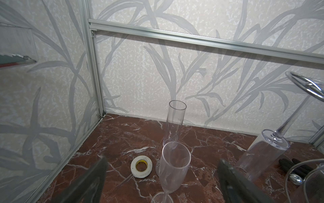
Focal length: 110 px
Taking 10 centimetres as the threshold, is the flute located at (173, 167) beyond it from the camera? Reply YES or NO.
YES
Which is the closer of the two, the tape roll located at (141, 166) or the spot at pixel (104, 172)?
spot at pixel (104, 172)
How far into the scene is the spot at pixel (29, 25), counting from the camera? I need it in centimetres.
28.8
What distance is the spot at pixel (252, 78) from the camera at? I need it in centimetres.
52.7
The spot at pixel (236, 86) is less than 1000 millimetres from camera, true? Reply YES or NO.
YES
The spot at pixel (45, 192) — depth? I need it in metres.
0.306
